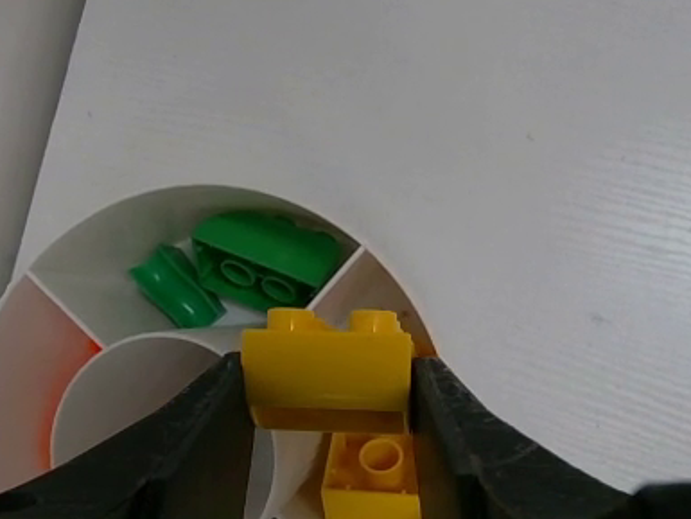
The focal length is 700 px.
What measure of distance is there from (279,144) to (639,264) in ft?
0.505

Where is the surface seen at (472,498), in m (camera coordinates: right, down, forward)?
(0.013, 0.025, 0.073)

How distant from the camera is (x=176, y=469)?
8.5cm

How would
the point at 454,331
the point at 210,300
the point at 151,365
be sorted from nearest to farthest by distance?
the point at 151,365, the point at 210,300, the point at 454,331

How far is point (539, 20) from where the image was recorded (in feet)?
0.934

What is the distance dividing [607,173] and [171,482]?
238 millimetres

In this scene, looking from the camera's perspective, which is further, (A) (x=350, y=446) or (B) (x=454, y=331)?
(B) (x=454, y=331)

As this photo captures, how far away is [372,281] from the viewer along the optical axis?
204 millimetres

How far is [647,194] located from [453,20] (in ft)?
0.344

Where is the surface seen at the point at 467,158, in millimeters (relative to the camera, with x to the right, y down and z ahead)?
(49, -40, 286)

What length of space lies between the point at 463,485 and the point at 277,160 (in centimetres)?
23.5

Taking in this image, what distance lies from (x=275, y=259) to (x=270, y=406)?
0.336 ft

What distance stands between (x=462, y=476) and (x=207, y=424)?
4.1 cm

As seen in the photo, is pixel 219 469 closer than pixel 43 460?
Yes

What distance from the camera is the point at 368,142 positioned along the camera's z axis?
0.293 metres

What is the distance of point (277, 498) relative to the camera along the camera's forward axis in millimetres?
176

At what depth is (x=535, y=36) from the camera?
0.284 metres

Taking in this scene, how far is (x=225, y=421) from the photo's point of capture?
4.50 inches

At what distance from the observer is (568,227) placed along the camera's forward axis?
277mm

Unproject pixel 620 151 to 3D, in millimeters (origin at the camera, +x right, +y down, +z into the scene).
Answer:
(108, -42, 276)

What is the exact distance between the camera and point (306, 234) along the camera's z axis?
0.235 metres

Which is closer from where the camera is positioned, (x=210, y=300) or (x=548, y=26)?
(x=210, y=300)

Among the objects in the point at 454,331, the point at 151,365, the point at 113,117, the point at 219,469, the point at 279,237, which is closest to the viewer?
the point at 219,469
